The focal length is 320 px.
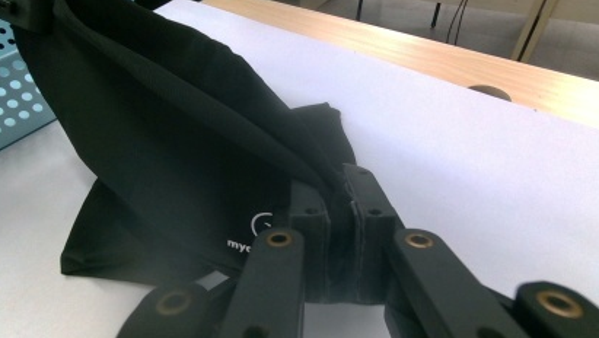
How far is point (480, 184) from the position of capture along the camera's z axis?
0.24 m

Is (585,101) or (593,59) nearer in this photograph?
(585,101)

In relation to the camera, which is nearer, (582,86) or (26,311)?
(26,311)

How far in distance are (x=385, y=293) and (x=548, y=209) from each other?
0.21 metres

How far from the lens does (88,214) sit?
10.32 inches

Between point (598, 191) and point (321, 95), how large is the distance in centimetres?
24.3

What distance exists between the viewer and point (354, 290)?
8.1 centimetres

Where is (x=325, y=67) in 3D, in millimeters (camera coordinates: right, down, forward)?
(31, -119, 371)

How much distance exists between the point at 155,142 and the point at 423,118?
23.4 centimetres

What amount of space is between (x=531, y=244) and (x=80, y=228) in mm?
335

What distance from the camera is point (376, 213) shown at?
0.08 metres

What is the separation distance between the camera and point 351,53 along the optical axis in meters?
0.38

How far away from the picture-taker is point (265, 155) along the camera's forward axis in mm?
123

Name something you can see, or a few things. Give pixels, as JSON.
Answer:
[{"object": "cloth", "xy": [182, 155]}]

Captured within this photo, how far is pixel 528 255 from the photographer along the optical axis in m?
0.20

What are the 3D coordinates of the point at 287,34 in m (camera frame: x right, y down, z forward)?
(-0.016, -0.185, 0.435)

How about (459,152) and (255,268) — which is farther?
(459,152)

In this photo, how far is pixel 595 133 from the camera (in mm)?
259
